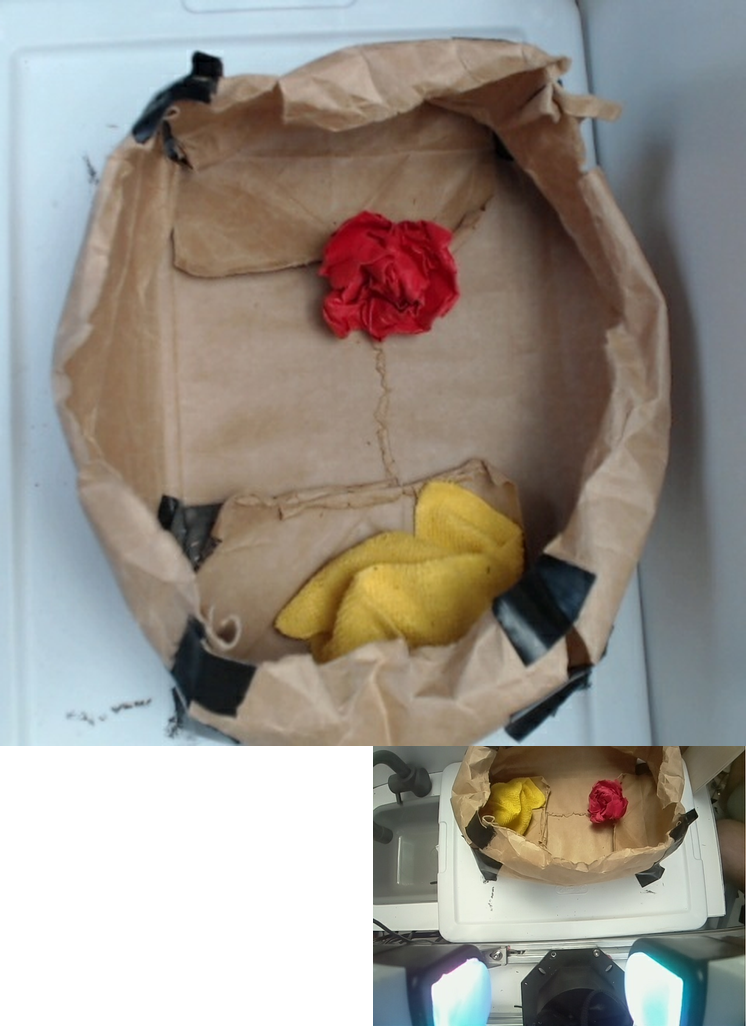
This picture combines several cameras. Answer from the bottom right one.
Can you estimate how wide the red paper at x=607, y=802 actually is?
~49 mm
